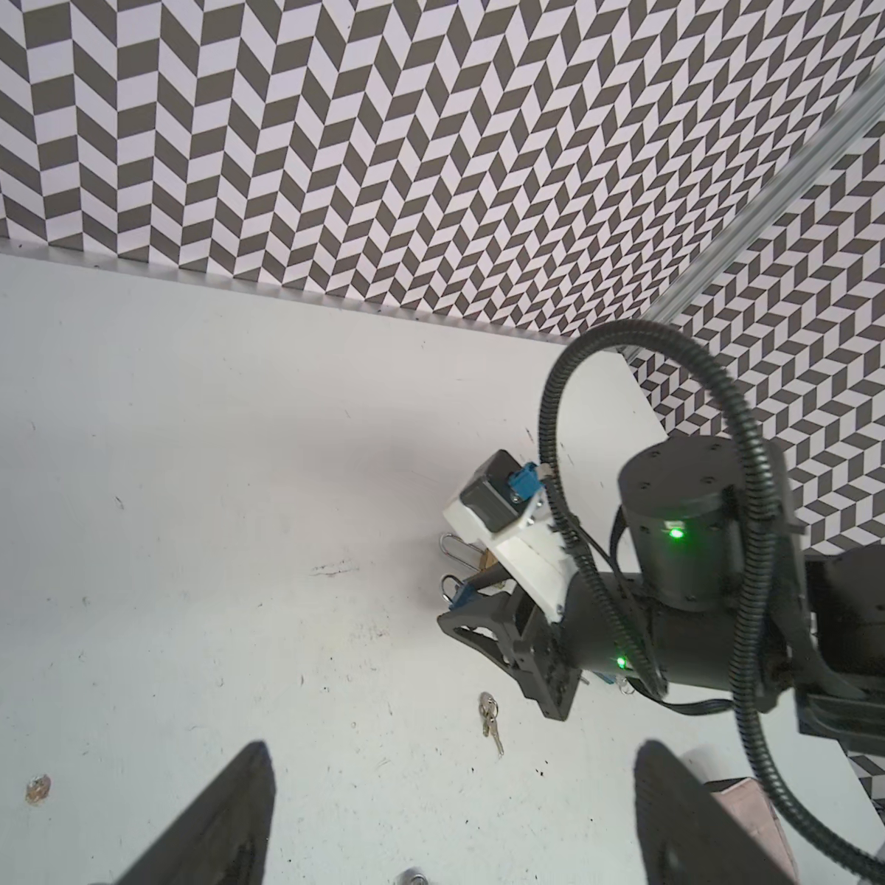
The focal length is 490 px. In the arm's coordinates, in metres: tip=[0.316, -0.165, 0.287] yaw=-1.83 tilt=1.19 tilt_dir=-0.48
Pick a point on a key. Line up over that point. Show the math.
Key: at (487, 702)
Going straight down, the gripper lands at: (222, 861)
Offset right in the picture ≈ 0.181 m
Offset up in the picture ≈ 0.104 m
Picture right, in the arm's axes = (cos(yaw), sin(yaw)) = (cos(-1.83), sin(-1.83)) = (-0.256, -0.967)
Picture up, in the arm's axes = (-sin(yaw), cos(yaw)) = (0.967, -0.256)
Move = offset right · picture right + offset up · picture up = 0.181 · (-0.256, -0.967) + 0.104 · (0.967, -0.256) = (0.054, -0.202) m
New position = tip + move = (0.316, -0.165) + (0.054, -0.202) = (0.370, -0.367) m
Length of the move = √(0.054² + (-0.202)²) = 0.209 m
Lined up to begin with (within 0.02 m)? 0.209 ≥ 0.02, so no
